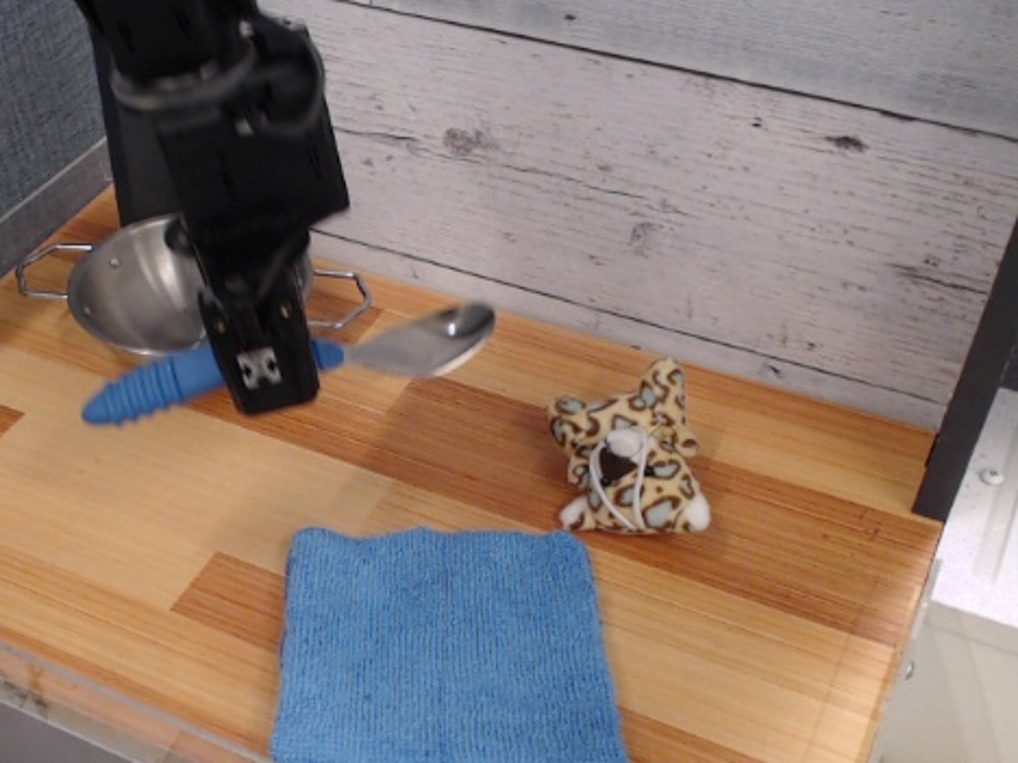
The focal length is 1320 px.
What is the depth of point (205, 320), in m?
0.380
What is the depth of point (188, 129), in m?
0.354
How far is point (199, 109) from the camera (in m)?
0.344
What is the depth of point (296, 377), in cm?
41.0
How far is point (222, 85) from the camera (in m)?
0.344
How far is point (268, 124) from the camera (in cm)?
35.7
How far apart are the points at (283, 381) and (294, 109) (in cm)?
8.8
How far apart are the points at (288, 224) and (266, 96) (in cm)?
3.7
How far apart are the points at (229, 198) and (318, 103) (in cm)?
3.7
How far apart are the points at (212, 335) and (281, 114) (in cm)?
6.7
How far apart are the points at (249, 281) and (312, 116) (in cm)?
4.8
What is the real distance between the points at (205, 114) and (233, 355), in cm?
7.1
